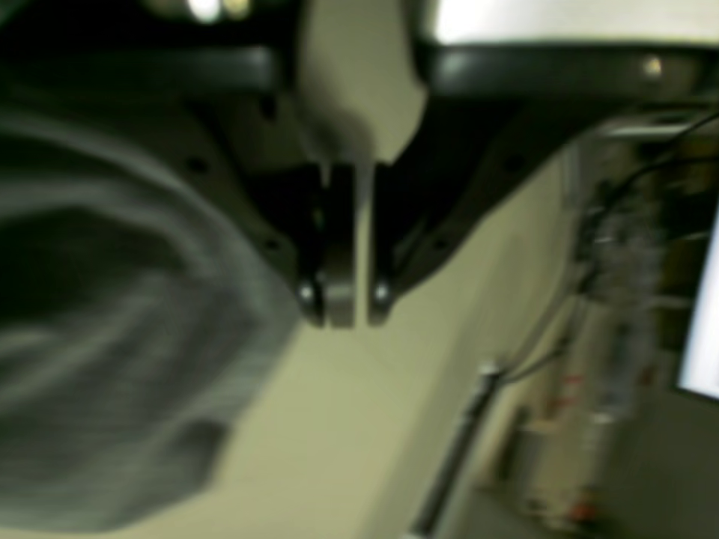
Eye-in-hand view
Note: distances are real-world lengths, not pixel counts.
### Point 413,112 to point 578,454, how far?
My estimate is 33.0 in.

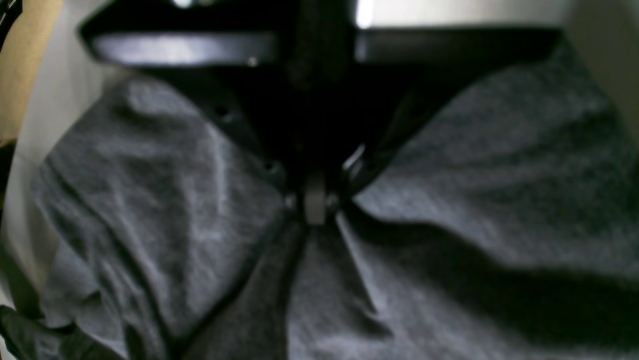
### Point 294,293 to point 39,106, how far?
My estimate is 7.8 in.

